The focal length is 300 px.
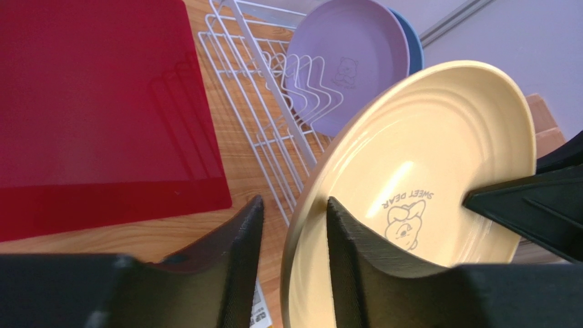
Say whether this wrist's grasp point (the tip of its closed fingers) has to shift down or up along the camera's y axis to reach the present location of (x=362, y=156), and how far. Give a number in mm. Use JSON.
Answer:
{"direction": "up", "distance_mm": 25}

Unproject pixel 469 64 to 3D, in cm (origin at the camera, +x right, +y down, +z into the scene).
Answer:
(8.7, -5.1, 14.6)

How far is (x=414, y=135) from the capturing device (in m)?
0.169

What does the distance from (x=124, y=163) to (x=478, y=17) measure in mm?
844

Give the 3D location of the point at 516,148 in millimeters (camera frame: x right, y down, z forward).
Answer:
(148, -12, 197)

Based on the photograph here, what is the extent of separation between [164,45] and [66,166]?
0.197 m

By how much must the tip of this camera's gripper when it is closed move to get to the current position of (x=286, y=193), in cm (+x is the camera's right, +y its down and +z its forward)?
(-1.2, 1.9, 27.2)

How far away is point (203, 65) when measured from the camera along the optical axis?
0.408m

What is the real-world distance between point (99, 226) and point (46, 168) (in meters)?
0.064

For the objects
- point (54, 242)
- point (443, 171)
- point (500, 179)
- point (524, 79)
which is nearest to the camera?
point (443, 171)

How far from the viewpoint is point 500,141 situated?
195 mm

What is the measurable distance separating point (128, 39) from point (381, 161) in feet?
1.102

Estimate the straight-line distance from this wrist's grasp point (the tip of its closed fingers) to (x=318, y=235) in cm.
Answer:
2.0

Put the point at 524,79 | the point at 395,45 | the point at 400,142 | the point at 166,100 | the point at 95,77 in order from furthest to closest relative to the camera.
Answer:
the point at 524,79
the point at 395,45
the point at 166,100
the point at 95,77
the point at 400,142

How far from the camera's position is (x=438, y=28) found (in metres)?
0.775

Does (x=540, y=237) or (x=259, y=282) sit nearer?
(x=540, y=237)

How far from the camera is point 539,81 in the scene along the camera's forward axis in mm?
661

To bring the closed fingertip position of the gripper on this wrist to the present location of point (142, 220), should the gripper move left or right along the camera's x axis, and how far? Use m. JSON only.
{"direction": "left", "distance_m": 0.146}

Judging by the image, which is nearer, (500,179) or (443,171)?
(443,171)

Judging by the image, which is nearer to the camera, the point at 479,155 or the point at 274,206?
the point at 479,155

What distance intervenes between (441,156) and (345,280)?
0.129m

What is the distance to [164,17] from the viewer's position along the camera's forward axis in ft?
1.286

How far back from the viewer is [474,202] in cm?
20.6

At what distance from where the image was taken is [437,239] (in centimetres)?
20.4

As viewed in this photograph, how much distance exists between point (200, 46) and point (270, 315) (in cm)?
36.4

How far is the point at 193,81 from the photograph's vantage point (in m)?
0.386

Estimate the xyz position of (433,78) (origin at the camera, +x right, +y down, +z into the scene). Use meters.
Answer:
(0.070, -0.045, 0.149)
